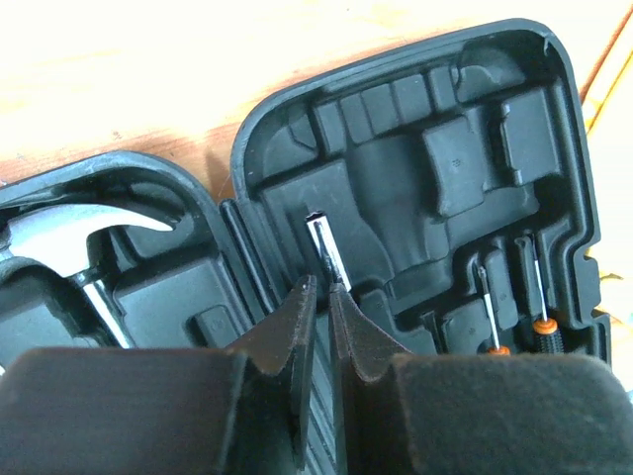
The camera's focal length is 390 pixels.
1. The case at (x=438, y=148) gets reached by a sideways scan starting at the image centre if the scan goes which way, left or right?
right
2. Slicing the image top to bottom at a point between the screwdriver at (x=497, y=345) and the hammer at (x=49, y=237), would the hammer at (x=49, y=237) be in the left or right half?
left
3. If each object's y is its pixel distance from the top edge of the image, which is farther from zero, the hammer at (x=49, y=237) or the screwdriver at (x=497, y=345)?
the screwdriver
4. If the robot collected items in top-down order as shown in the photo, which of the hammer at (x=49, y=237) or the screwdriver at (x=497, y=345) would be collected later?
the screwdriver
5. If this photo were rotated 90 degrees counterclockwise, would the hammer at (x=49, y=237) be above or below the screwdriver at (x=497, y=345)?
below
6. If the case at (x=438, y=148) were pushed a little toward the right edge of the frame, would it get farther from the centre?
yes
